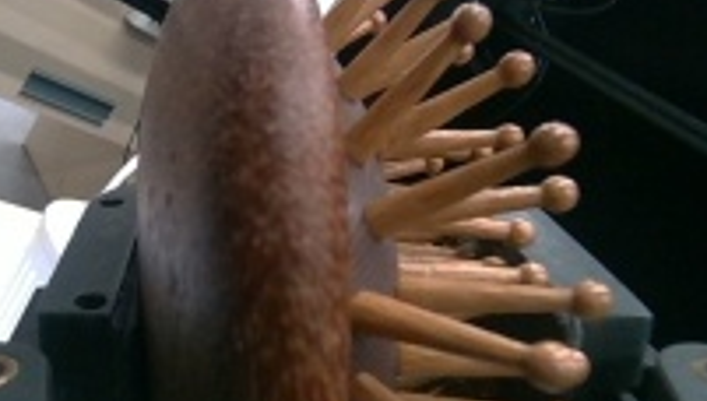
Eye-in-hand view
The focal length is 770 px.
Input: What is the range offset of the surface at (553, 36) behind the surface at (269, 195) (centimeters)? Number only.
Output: 154
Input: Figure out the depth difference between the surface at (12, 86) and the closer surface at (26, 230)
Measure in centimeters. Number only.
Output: 98
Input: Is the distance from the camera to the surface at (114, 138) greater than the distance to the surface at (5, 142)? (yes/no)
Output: No
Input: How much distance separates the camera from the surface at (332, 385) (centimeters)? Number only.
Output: 7
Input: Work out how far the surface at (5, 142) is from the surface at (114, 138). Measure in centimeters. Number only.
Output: 62
